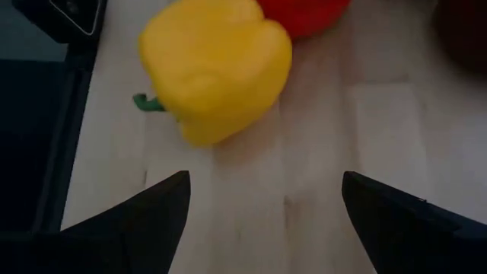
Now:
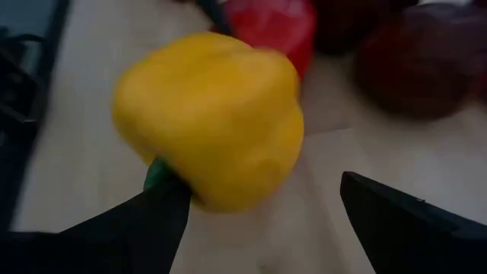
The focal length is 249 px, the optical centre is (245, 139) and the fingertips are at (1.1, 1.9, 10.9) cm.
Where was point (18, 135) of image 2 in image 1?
[80, 47]
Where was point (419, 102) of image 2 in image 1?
out of view
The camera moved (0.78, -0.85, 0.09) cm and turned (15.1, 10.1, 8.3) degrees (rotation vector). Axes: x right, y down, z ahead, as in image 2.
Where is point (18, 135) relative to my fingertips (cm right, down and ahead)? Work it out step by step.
Match in image 1: (80, 47)
Lens distortion: small
With the camera's turn undone = (80, 47) rotated by (-15.1, -10.1, -8.3) degrees = (11, 138)
Disparity in x = 11 - 18 = -7 px, too small to triangulate
Depth ≈ 19.2 cm
Right of the camera ≈ -17.8 cm
Down from the camera ≈ -0.3 cm
From the fingertips = (right, down, depth) - fingertips = (-17.8, -0.3, 19.2) - (1.1, 1.9, 10.9) = (-18.9, -2.2, 8.3) cm
Between the fingers? no
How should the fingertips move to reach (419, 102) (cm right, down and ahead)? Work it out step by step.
Match in image 1: out of view, so can't triangulate
Depth ≈ 16.3 cm
Right of the camera ≈ 11.6 cm
Down from the camera ≈ -2.4 cm
From the fingertips = (right, down, depth) - fingertips = (11.6, -2.4, 16.3) - (1.1, 1.9, 10.9) = (10.5, -4.3, 5.4) cm
Between the fingers? no
